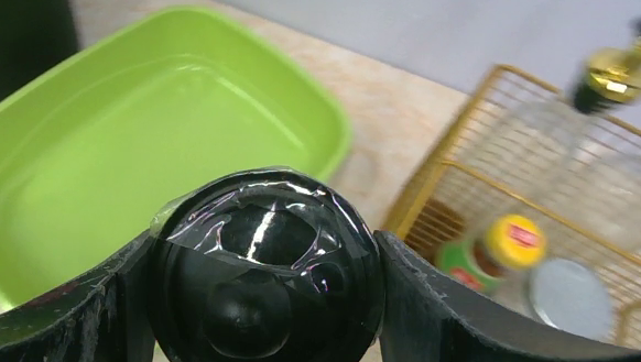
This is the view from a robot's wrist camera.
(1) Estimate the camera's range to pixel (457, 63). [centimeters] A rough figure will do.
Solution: 62 cm.
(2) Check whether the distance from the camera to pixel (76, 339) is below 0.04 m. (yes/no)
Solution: No.
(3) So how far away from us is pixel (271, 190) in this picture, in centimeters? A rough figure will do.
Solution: 12 cm.
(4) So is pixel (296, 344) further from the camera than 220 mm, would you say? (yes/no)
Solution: No.
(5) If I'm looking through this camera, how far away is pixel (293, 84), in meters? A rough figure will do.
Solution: 0.53 m.
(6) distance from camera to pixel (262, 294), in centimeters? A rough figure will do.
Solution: 12 cm.
